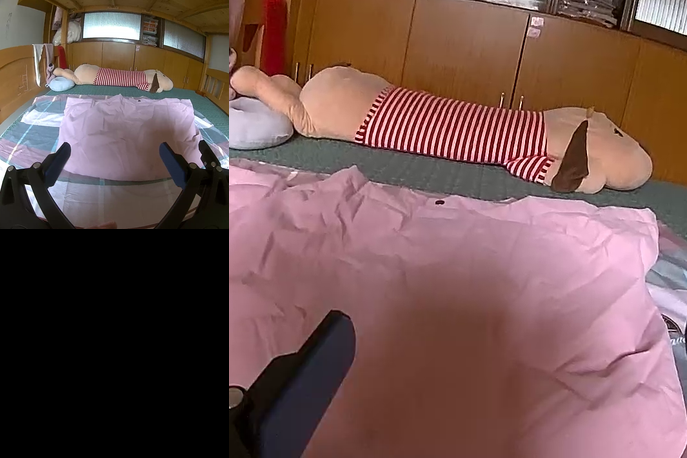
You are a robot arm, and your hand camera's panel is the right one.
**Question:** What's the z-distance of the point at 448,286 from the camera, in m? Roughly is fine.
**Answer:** Roughly 0.34 m.

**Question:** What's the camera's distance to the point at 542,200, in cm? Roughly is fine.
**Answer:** Roughly 41 cm.

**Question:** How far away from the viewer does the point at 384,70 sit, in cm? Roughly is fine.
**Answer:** Roughly 125 cm.

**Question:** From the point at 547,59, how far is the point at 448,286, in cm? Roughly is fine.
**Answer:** Roughly 105 cm.

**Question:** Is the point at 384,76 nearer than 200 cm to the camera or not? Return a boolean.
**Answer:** True

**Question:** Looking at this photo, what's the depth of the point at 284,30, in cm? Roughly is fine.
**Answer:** Roughly 116 cm.

